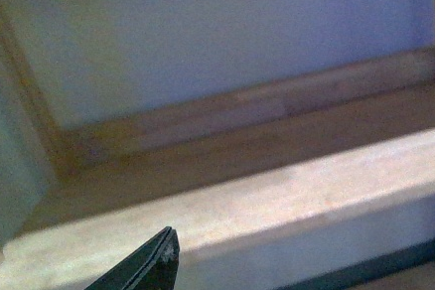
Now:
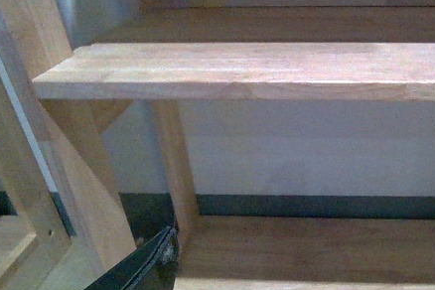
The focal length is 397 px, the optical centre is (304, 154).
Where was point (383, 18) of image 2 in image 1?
[288, 132]
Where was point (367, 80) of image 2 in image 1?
[292, 218]
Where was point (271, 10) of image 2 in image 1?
[186, 146]
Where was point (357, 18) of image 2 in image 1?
[265, 138]
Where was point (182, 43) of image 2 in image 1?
[112, 212]
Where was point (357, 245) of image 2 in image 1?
out of view
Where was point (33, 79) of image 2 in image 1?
out of view
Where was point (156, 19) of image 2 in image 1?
[77, 184]
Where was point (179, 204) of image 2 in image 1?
out of view
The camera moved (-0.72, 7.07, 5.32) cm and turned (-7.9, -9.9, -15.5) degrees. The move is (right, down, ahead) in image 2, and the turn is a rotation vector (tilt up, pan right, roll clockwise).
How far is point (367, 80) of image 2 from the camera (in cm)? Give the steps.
Same point in image 1: (292, 218)
Lens distortion: small
Corrected for the turn = (292, 218) rotated by (7.9, 9.9, 15.5) degrees = (351, 167)
Disparity in y = 167 - 80 = 87 px
Pixels from centre = 167 - 154 = 13 px
Depth = (focal length × move down - pixels from centre × move ahead) / disparity = (397 × 7.07 - 13 × 5.32) / 87 = (2806.79 - 69.16) / 87 = 2737.63 / 87 = 31.5 cm
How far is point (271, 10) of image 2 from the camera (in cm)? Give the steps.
Same point in image 1: (186, 146)
Lens distortion: small
Corrected for the turn = (186, 146) rotated by (7.9, 9.9, 15.5) degrees = (269, 71)
Disparity in y = 71 - 10 = 61 px
Pixels from centre = 71 - 154 = -83 px
Depth = (focal length × move down - pixels from centre × move ahead) / disparity = (397 × 7.07 - (-83) × 5.32) / 61 = (2806.79 - (-441.56)) / 61 = 3248.35 / 61 = 53.3 cm
